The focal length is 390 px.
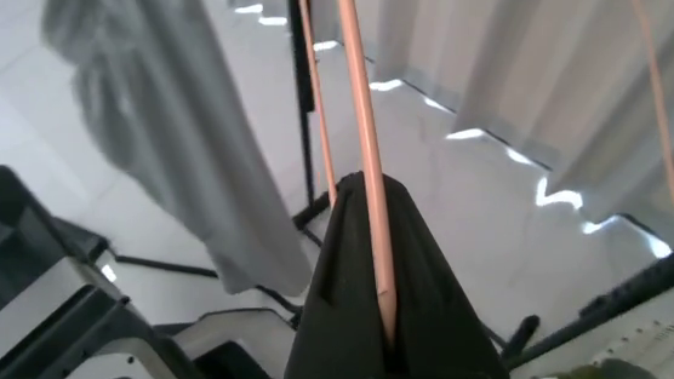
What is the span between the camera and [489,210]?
4.470 feet

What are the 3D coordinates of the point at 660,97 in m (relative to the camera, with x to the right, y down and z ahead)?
(0.818, -0.233, 0.987)

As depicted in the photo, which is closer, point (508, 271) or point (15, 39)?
point (508, 271)

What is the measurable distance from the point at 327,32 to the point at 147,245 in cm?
123.8

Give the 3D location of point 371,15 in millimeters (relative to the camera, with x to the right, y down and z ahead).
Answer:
(140, -714, 1614)

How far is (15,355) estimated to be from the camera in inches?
15.94

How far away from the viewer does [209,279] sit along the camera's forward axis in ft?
3.88

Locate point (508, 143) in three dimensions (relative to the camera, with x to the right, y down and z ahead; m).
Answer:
(0.656, -0.176, 1.502)

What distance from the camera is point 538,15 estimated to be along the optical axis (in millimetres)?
1148

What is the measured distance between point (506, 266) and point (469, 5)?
855 mm

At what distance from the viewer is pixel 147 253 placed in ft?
4.03

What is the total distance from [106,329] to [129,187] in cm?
108.2

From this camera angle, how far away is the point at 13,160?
1.44 metres

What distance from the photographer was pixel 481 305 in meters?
1.16

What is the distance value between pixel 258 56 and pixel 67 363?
1.66 metres

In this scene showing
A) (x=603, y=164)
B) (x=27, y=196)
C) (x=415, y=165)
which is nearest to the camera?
(x=27, y=196)

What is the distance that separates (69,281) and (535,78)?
4.395 ft

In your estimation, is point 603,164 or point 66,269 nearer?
point 66,269

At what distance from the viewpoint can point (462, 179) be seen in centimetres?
143.5

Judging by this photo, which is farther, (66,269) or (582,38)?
(582,38)

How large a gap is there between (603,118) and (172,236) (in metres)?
1.35

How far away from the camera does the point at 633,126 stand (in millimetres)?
1093

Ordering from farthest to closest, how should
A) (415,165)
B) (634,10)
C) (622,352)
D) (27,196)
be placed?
(415,165)
(634,10)
(622,352)
(27,196)
